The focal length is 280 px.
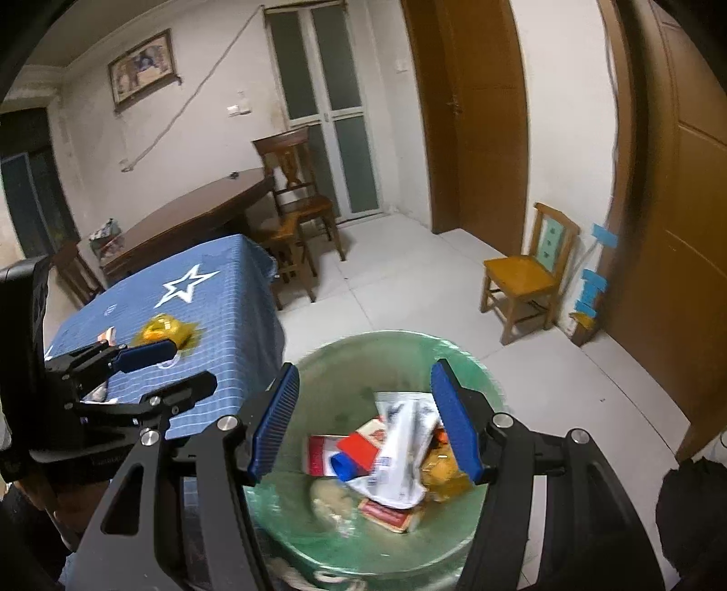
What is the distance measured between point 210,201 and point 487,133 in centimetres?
144.6

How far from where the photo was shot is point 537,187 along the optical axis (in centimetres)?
90.5

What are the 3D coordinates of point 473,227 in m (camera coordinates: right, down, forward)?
(0.724, -0.500, 1.748)

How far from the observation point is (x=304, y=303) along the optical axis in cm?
150.6

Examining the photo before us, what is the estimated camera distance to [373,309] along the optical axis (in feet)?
4.496

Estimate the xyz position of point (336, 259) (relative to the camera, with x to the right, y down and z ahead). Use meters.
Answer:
(-0.195, -0.277, 1.821)

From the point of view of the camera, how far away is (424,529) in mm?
178

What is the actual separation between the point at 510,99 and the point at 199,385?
152.2cm

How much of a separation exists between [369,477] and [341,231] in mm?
2105

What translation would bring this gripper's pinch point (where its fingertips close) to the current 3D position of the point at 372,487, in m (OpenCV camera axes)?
(0.004, 0.129, 0.080)

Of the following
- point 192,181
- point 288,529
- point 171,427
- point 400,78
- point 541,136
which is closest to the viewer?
point 288,529

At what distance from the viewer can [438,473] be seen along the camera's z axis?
7.93 inches

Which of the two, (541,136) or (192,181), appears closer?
(541,136)

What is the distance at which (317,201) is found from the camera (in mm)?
1722

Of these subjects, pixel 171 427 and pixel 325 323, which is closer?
pixel 171 427

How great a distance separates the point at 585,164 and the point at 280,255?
5.035 feet

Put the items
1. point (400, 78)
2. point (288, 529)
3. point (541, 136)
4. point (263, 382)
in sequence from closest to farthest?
point (288, 529), point (263, 382), point (541, 136), point (400, 78)

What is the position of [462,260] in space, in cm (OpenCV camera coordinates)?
(57.0, -24.5, 157.9)

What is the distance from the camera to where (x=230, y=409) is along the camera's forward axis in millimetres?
233

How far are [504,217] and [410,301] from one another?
0.748 m

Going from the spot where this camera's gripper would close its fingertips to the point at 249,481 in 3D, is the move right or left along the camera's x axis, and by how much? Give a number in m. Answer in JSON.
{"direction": "left", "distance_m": 0.033}

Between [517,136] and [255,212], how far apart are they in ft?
5.730

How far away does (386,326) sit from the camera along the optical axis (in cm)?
126.1

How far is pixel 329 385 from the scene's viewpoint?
30.5cm

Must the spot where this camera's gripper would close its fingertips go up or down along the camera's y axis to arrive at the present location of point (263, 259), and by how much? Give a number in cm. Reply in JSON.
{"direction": "up", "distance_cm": 14.6}

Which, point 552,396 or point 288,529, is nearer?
point 288,529

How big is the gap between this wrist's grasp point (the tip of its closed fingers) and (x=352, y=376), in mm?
187
